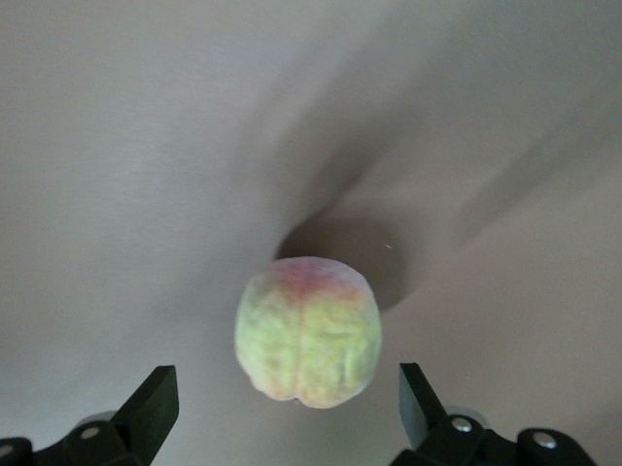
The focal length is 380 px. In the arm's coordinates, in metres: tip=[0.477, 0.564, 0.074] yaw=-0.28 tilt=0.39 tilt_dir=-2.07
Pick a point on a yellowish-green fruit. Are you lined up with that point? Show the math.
Yellowish-green fruit: at (308, 330)
Going straight down, the gripper lands at: (288, 371)
Gap right in the image ≈ 0.008 m
Gap up in the image ≈ 0.018 m
Image right, in the arm's axes = (cos(yaw), sin(yaw)) = (cos(-0.28), sin(-0.28)) = (0.961, -0.276)
Image up, in the arm's axes = (-sin(yaw), cos(yaw)) = (0.276, 0.961)
Move = gap right * image right + gap up * image up = 0.008 * (0.961, -0.276) + 0.018 * (0.276, 0.961) = (0.013, 0.015) m
New position = tip + move = (0.477, 0.564) + (0.013, 0.015) = (0.490, 0.579) m
Distance to move = sqrt(0.013^2 + 0.015^2) = 0.01985 m
Lined up (within 0.02 m)? 0.01985 < 0.02, so yes
